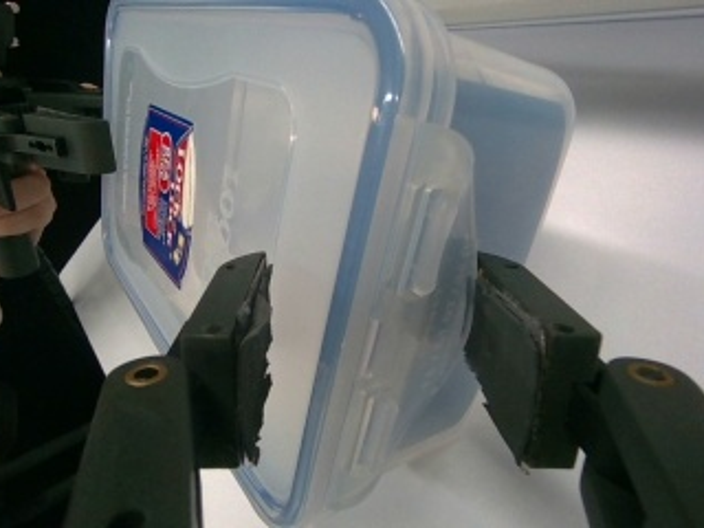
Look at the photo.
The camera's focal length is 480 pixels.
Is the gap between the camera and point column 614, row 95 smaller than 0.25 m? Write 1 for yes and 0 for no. 1
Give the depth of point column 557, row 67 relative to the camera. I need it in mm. 199 mm
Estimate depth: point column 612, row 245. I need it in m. 0.155 m
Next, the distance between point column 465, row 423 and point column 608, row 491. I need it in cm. 8.7 cm
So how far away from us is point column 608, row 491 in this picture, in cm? 6.7 cm
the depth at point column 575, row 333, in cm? 7.1 cm
